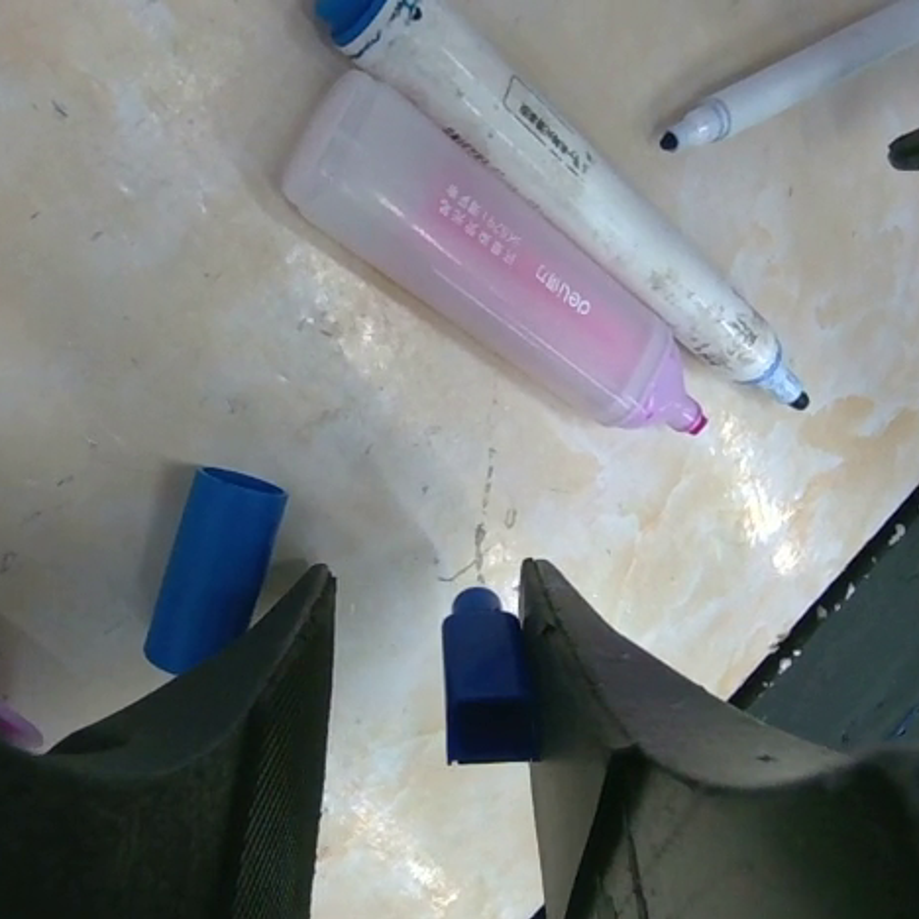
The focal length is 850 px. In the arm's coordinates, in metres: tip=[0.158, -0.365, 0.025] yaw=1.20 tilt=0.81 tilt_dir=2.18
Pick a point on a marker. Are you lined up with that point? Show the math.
Marker: at (843, 50)
Going straight down, the gripper lands at: (432, 581)
Offset right in the picture ≈ 0.106 m
Offset up in the picture ≈ 0.101 m
Picture right, in the arm's axes = (cos(yaw), sin(yaw)) = (cos(1.20), sin(1.20)) = (0.362, 0.932)
Picture up, in the arm's axes = (-sin(yaw), cos(yaw)) = (-0.932, 0.362)
Move = offset right · picture right + offset up · picture up = 0.106 · (0.362, 0.932) + 0.101 · (-0.932, 0.362) = (-0.056, 0.135) m
Target = tip + move = (0.158, -0.365) + (-0.056, 0.135) = (0.102, -0.230) m
Distance to move = √((-0.056)² + 0.135²) = 0.146 m
Lined up (within 0.02 m)? 0.146 ≥ 0.02, so no
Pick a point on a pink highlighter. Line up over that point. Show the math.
Pink highlighter: at (385, 185)
Going straight down, the gripper lands at: (432, 581)
Offset right in the picture ≈ -0.010 m
Offset up in the picture ≈ 0.065 m
Picture right, in the arm's axes = (cos(yaw), sin(yaw)) = (cos(1.20), sin(1.20)) = (0.362, 0.932)
Picture up, in the arm's axes = (-sin(yaw), cos(yaw)) = (-0.932, 0.362)
Move = offset right · picture right + offset up · picture up = -0.010 · (0.362, 0.932) + 0.065 · (-0.932, 0.362) = (-0.064, 0.014) m
Target = tip + move = (0.158, -0.365) + (-0.064, 0.014) = (0.094, -0.351) m
Distance to move = √((-0.064)² + 0.014²) = 0.066 m
Lined up already (within 0.02 m)? 0.066 ≥ 0.02, so no
